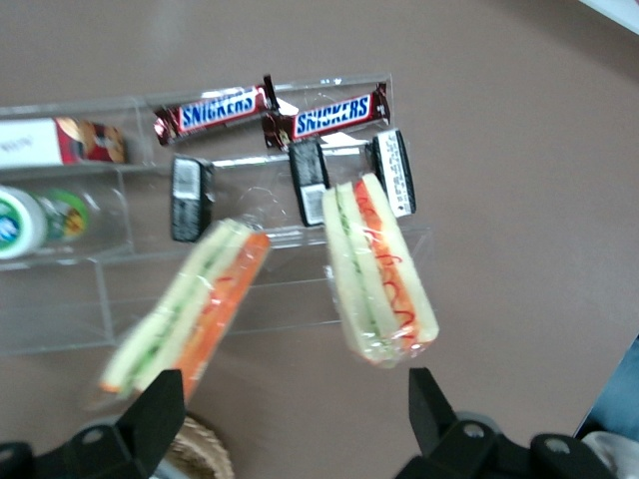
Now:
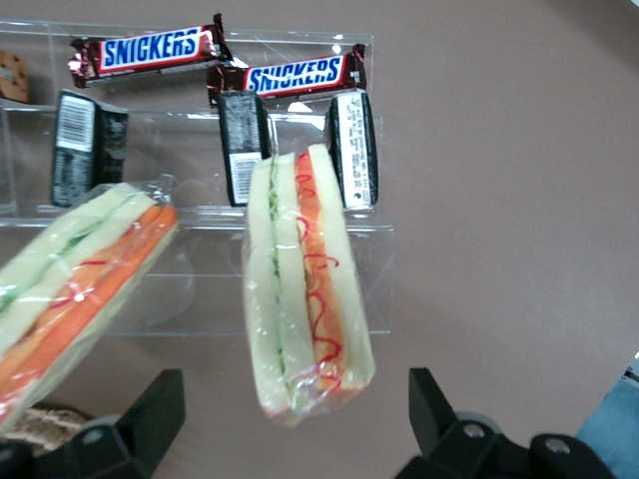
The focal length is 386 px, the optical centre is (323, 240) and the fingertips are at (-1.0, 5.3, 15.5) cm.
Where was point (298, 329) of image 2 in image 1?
[383, 307]
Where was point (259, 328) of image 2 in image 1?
[354, 310]
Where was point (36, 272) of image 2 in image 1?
[190, 289]
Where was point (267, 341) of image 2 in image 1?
[361, 317]
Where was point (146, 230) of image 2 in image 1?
[252, 252]
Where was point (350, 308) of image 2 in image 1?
[416, 289]
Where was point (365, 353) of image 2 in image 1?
[431, 319]
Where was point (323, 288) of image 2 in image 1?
[395, 278]
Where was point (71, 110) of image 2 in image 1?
[183, 170]
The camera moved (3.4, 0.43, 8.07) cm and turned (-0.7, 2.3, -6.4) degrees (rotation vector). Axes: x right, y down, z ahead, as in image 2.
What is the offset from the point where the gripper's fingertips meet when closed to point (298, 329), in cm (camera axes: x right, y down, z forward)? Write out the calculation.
In image 1: (383, 307)
Lens distortion: small
Without the rotation = (383, 307) rotated by (0.7, -2.3, 6.4) degrees = (360, 307)
Disparity in x = 360 - 298 = 62 px
Pixels from centre = 360 - 323 = 37 px
Depth = (focal length * move right - pixels from centre * move ahead) / disparity = (386 * 3.4 - 37 * 8.07) / 62 = (1312.4 - 298.59) / 62 = 1013.81 / 62 = 16.4 cm
Right of the camera = (x - centre x) * depth / focal length = (298 - 323) * 16.4 / 386 = -1.1 cm
Down from the camera = (y - centre y) * depth / focal length = (329 - 240) * 16.4 / 386 = 3.8 cm
From the fingertips = (right, down, depth) - fingertips = (-1.1, 3.8, 16.4) - (-1.0, 5.3, 15.5) = (-0.1, -1.5, 0.9) cm
Between the fingers? maybe
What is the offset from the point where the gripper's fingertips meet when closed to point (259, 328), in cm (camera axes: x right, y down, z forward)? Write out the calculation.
In image 1: (354, 310)
Lens distortion: small
Without the rotation = (354, 310) rotated by (0.7, -2.3, 6.4) degrees = (331, 307)
Disparity in x = 331 - 259 = 72 px
Pixels from centre = 331 - 323 = 8 px
Depth = (focal length * move right - pixels from centre * move ahead) / disparity = (386 * 3.4 - 8 * 8.07) / 72 = (1312.4 - 64.56) / 72 = 1247.84 / 72 = 17.3 cm
Right of the camera = (x - centre x) * depth / focal length = (259 - 323) * 17.3 / 386 = -2.9 cm
Down from the camera = (y - centre y) * depth / focal length = (328 - 240) * 17.3 / 386 = 3.9 cm
From the fingertips = (right, down, depth) - fingertips = (-2.9, 3.9, 17.3) - (-1.0, 5.3, 15.5) = (-1.9, -1.4, 1.8) cm
Between the fingers? no
